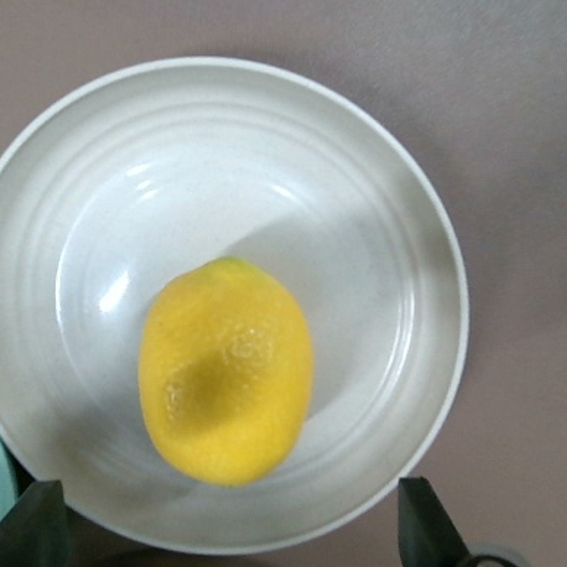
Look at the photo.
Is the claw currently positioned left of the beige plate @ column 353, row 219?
yep
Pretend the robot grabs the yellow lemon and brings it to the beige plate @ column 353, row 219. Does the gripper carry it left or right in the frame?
right
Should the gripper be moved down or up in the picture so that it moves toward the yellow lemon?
up
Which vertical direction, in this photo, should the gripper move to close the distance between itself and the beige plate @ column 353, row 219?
up
